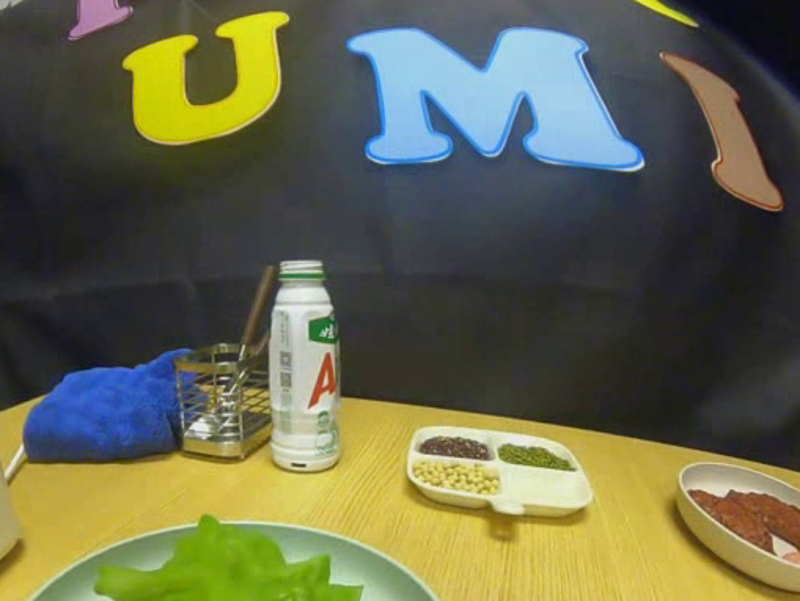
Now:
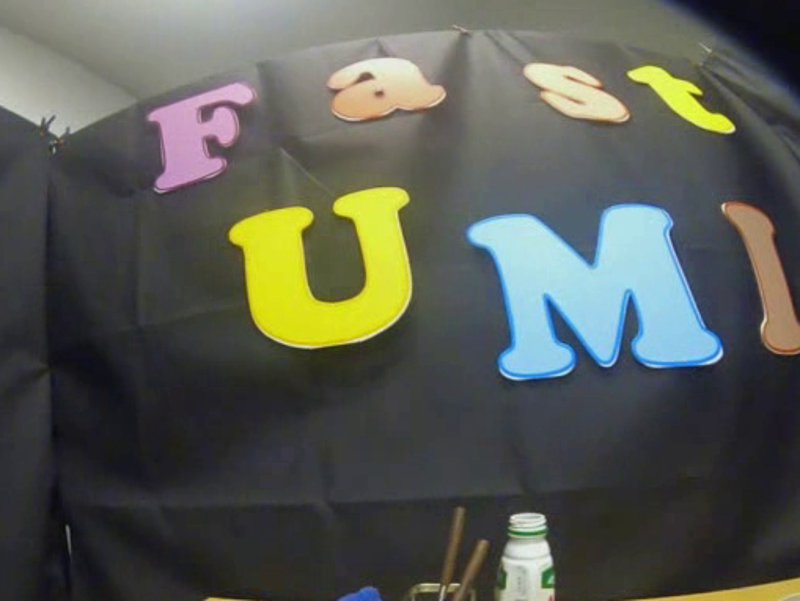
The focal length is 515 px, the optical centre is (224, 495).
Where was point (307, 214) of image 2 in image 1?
[192, 39]
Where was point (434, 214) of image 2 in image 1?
[317, 32]
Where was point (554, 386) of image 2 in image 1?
[426, 172]
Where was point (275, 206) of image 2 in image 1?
[166, 37]
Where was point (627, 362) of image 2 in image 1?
[517, 155]
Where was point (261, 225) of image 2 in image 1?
[150, 52]
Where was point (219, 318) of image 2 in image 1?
[109, 131]
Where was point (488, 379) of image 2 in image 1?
[354, 165]
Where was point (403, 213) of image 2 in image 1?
[281, 30]
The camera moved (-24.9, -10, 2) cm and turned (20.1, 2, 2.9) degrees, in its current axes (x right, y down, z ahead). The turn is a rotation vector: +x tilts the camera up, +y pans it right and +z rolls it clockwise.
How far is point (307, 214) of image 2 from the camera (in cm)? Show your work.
In image 1: (192, 39)
Lens distortion: too large to triangulate
Depth ≈ 74.4 cm
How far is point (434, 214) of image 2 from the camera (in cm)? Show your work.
In image 1: (317, 32)
Lens distortion: too large to triangulate
Depth ≈ 64.3 cm
